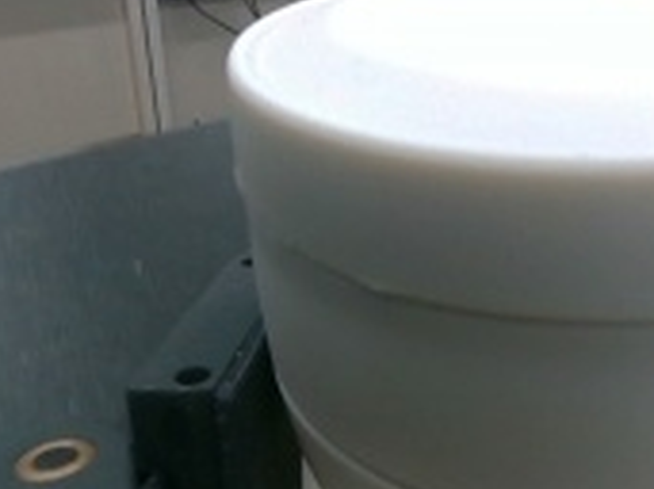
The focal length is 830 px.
Prompt: Tell me how far into the scene the surface at (40,89) sits, measured from the camera. (Unit: m) Return JSON.
Response: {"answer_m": 1.54}

Prompt: Tell me how far into the scene the surface at (193,437) sits, measured from the camera. (Unit: m) Return JSON.
Response: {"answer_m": 0.07}

Prompt: Tell me how far into the scene the surface at (131,322) sits, measured from the camera. (Unit: m) Return JSON.
Response: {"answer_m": 0.26}

Prompt: Tell me how far into the scene the surface at (158,78) sits, measured from the camera. (Unit: m) Return JSON.
Response: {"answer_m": 1.64}

